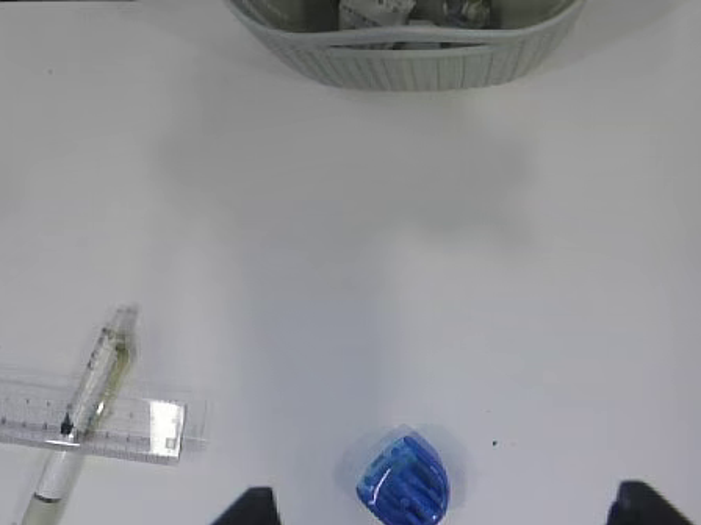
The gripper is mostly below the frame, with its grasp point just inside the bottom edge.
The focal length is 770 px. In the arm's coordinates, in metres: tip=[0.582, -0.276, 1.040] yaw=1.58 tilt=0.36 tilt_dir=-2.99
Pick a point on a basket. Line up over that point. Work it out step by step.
Basket: at (476, 58)
Where the gripper would land: (456, 364)
Offset right in the picture ≈ 0.009 m
Offset up in the picture ≈ 0.124 m
Picture right, in the arm's axes = (cos(yaw), sin(yaw)) = (cos(1.58), sin(1.58)) = (-0.009, 1.000)
Picture up, in the arm's axes = (-sin(yaw), cos(yaw)) = (-1.000, -0.009)
Move = offset right × picture right + offset up × picture up = 0.009 × (-0.009, 1.000) + 0.124 × (-1.000, -0.009) = (-0.124, 0.008) m
New position = tip + move = (0.582, -0.276) + (-0.124, 0.008) = (0.458, -0.268) m
Distance to move = √((-0.124)² + 0.008²) = 0.124 m
Already lined up (within 0.02 m)? 0.124 ≥ 0.02, so no
